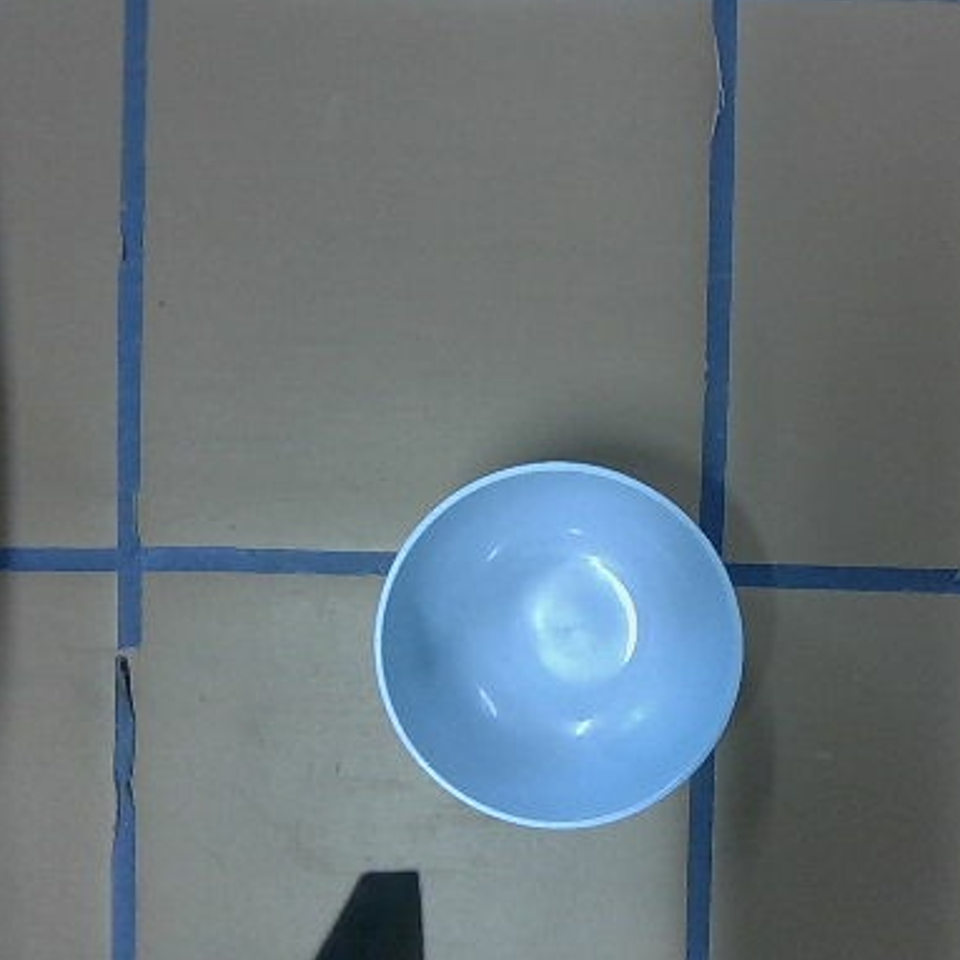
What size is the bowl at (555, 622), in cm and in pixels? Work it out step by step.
Actual span ≈ 13.8 cm
Edges: (377, 645), (740, 645)
Apparent span = 740 - 377 = 363 px
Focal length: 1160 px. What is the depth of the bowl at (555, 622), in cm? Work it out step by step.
Distance = focal length × actual span / apparent span = 1160 × 13.8 / 363 = 44.1 cm
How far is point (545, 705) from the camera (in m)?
0.485
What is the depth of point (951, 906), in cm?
48.6
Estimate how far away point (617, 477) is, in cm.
43.8
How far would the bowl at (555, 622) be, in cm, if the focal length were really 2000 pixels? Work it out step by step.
Distance = focal length × actual span / apparent span = 2000 × 13.8 / 363 = 76.0 cm
